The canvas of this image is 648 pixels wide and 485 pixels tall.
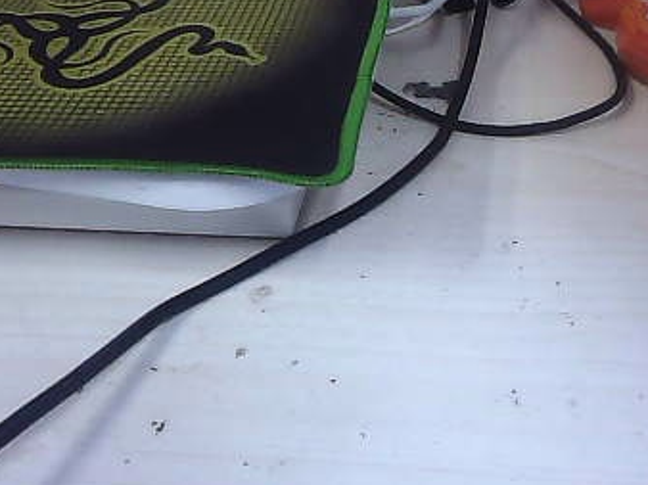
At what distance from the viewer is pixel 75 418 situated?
0.292 meters

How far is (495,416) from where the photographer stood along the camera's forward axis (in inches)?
10.96

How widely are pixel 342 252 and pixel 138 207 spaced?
0.082m

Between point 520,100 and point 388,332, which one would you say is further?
point 520,100

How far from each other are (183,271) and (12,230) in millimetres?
79

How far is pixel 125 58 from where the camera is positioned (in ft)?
1.120

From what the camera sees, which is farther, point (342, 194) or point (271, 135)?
point (342, 194)

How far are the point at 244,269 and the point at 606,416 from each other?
0.144 m

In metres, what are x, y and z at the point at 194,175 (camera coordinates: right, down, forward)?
(-0.043, -0.022, 0.292)

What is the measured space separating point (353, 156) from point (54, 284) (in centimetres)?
13.2

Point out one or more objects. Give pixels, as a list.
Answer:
- black cable (156, 315)

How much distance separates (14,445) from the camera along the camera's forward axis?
28.6cm

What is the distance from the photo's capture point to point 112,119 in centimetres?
31.0

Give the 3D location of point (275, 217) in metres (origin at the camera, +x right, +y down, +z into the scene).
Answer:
(-0.018, -0.010, 0.332)

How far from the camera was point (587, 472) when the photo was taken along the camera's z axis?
0.853 feet

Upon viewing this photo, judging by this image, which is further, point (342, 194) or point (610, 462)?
point (342, 194)

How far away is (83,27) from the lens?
365mm

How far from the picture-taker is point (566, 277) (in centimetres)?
32.5
